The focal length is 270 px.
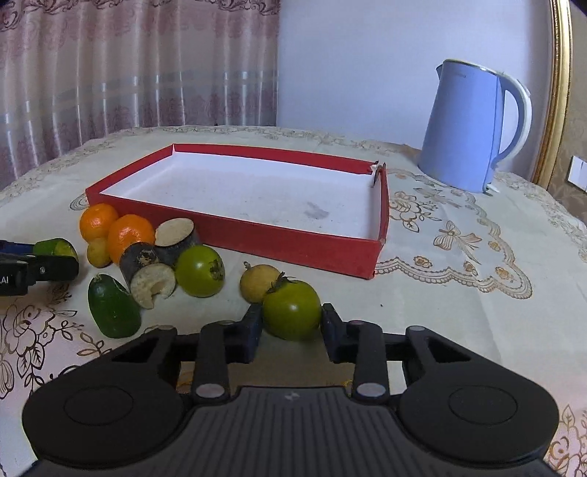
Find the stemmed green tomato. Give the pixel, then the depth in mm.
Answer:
(291, 309), 146 mm

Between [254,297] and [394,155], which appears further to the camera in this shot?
[394,155]

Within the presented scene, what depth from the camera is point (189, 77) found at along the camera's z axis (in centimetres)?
91.5

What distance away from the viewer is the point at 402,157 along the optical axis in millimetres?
515

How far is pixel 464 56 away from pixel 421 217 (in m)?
0.90

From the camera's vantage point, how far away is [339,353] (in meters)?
0.09

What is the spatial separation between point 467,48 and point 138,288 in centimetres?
116.2

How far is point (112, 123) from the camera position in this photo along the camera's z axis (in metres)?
0.81

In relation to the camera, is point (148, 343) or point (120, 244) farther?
point (120, 244)

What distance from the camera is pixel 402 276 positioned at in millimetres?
212

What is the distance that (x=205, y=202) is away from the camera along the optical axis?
0.30 meters

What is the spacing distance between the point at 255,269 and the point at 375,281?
0.311 feet

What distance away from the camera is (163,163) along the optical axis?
37.7 centimetres

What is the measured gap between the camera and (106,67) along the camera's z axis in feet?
2.23

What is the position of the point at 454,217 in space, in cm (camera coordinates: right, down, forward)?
(21.0, -3.4, 30.7)

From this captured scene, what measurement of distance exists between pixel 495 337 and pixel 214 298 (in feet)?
0.69

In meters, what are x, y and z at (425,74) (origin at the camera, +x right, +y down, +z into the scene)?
(0.521, -0.657, 0.823)

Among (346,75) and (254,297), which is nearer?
(254,297)
